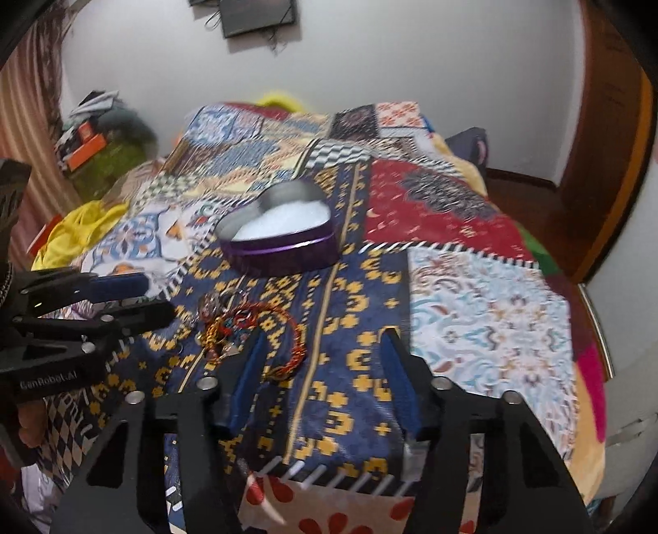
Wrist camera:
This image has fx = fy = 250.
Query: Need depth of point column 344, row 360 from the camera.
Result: about 0.130 m
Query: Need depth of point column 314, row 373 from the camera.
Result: about 0.127 m
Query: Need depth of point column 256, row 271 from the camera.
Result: about 0.188 m
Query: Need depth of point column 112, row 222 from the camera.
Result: about 0.459 m
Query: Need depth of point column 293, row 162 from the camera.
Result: about 0.328 m
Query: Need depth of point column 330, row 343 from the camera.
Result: about 0.139 m
